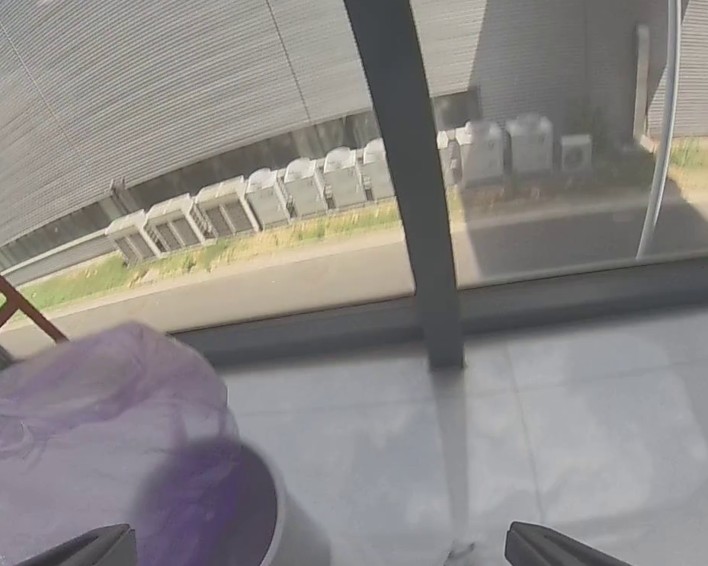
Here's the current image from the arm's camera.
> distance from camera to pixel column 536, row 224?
0.725 m
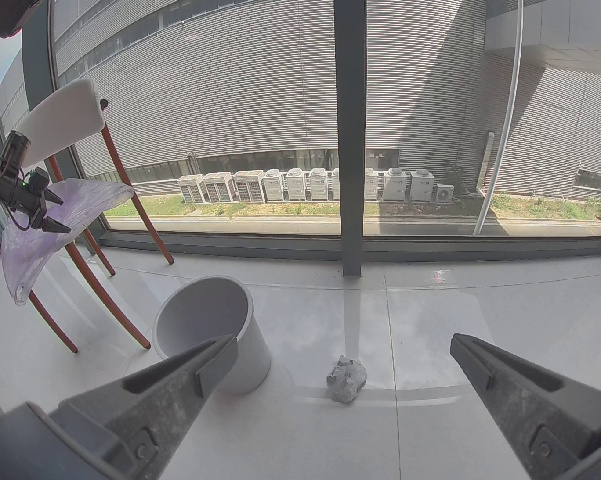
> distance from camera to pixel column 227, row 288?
0.539 m
